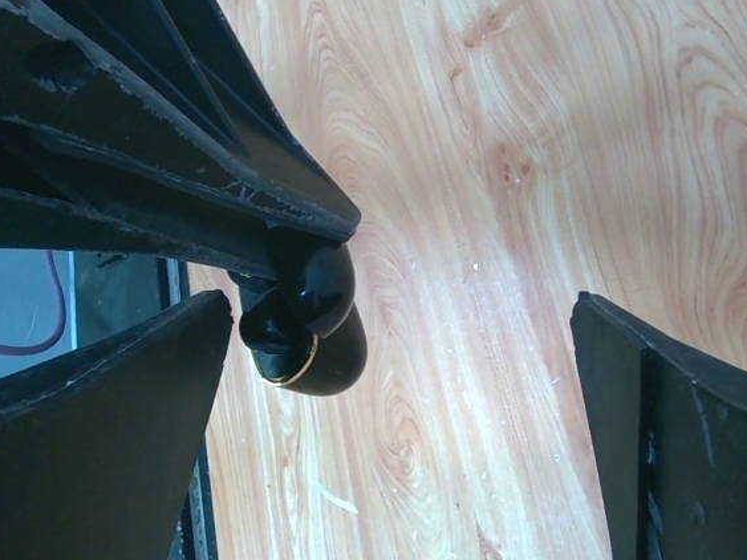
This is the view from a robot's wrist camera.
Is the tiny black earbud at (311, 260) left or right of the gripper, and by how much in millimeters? 20 millimetres left
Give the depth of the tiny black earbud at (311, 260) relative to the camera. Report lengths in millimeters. Around 138 millimetres
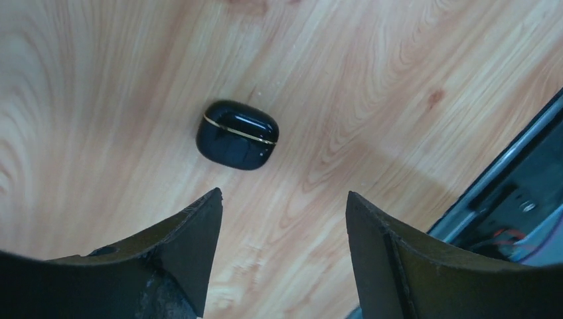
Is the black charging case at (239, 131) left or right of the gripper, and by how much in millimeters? 30 millimetres left
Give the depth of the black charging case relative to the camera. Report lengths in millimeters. Around 187 millimetres
